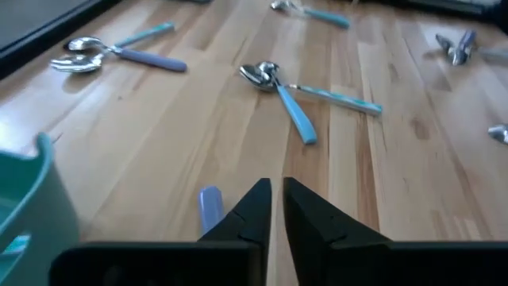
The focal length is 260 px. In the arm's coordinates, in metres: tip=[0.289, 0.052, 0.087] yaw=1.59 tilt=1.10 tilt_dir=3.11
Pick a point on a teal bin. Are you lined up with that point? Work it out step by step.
Teal bin: pixel (40, 231)
Going straight down, the gripper lands at: (257, 267)
Error right in the image ≈ -0.122 m
Error up in the image ≈ -0.002 m
Image right, in the arm's axes = (cos(yaw), sin(yaw)) = (cos(1.59), sin(1.59)) = (-0.019, 1.000)
Image up, in the arm's axes = (-sin(yaw), cos(yaw)) = (-1.000, -0.019)
Move = error right × image right + error up × image up = -0.122 × (-0.019, 1.000) + (-0.002) × (-1.000, -0.019) = (0.004, -0.122) m
New position = tip + move = (0.289, 0.052) + (0.004, -0.122) = (0.293, -0.070) m
Length of the move = √(0.004² + (-0.122)²) = 0.122 m
Lined up (within 0.02 m)? 0.122 ≥ 0.02, so no
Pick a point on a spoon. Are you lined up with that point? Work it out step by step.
Spoon: pixel (252, 74)
Going straight down, the gripper lands at: (257, 267)
Error right in the image ≈ -0.007 m
Error up in the image ≈ 0.218 m
Image right, in the arm's axes = (cos(yaw), sin(yaw)) = (cos(1.59), sin(1.59)) = (-0.019, 1.000)
Image up, in the arm's axes = (-sin(yaw), cos(yaw)) = (-1.000, -0.019)
Move = error right × image right + error up × image up = -0.007 × (-0.019, 1.000) + 0.218 × (-1.000, -0.019) = (-0.218, -0.011) m
New position = tip + move = (0.289, 0.052) + (-0.218, -0.011) = (0.071, 0.041) m
Length of the move = √((-0.218)² + (-0.011)²) = 0.218 m
Lined up (within 0.02 m)? 0.218 ≥ 0.02, so no
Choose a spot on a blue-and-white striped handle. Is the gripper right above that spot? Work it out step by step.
Blue-and-white striped handle: pixel (355, 103)
Going straight down, the gripper lands at: (257, 267)
Error right in the image ≈ 0.120 m
Error up in the image ≈ 0.189 m
Image right, in the arm's axes = (cos(yaw), sin(yaw)) = (cos(1.59), sin(1.59)) = (-0.019, 1.000)
Image up, in the arm's axes = (-sin(yaw), cos(yaw)) = (-1.000, -0.019)
Move = error right × image right + error up × image up = 0.120 × (-0.019, 1.000) + 0.189 × (-1.000, -0.019) = (-0.191, 0.116) m
New position = tip + move = (0.289, 0.052) + (-0.191, 0.116) = (0.098, 0.168) m
Length of the move = √((-0.191)² + 0.116²) = 0.223 m
Lined up (within 0.02 m)? 0.223 ≥ 0.02, so no
